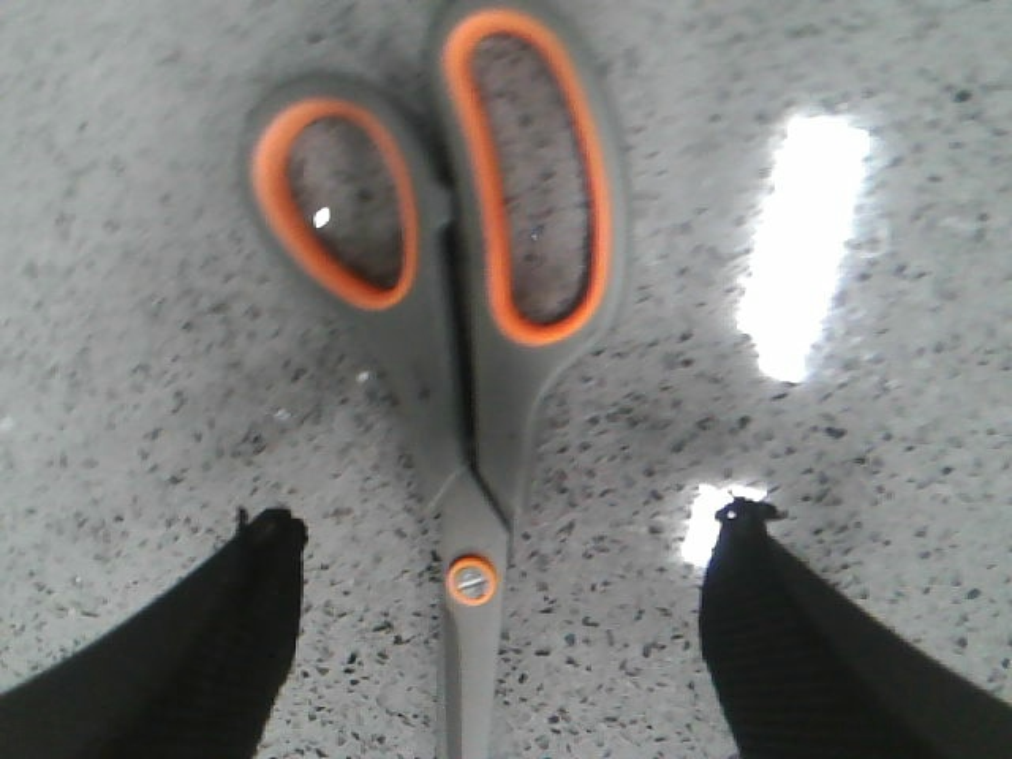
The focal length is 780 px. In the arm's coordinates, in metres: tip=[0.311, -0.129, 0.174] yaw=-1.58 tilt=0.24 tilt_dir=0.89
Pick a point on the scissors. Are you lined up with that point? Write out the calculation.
Scissors: pixel (468, 364)
Going straight down, the gripper lands at: (543, 459)
Gap right in the picture ≈ -0.016 m
Gap up in the picture ≈ 0.020 m
Picture right, in the arm's axes = (cos(yaw), sin(yaw)) = (cos(-1.58), sin(-1.58)) = (-0.009, -1.000)
Picture up, in the arm's axes = (-sin(yaw), cos(yaw)) = (1.000, -0.009)
Move = gap right × picture right + gap up × picture up = -0.016 × (-0.009, -1.000) + 0.020 × (1.000, -0.009) = (0.020, 0.016) m
Target = tip + move = (0.311, -0.129) + (0.020, 0.016) = (0.331, -0.113) m
Length of the move = √(0.020² + 0.016²) = 0.026 m
Lined up (within 0.02 m)? 0.026 ≥ 0.02, so no
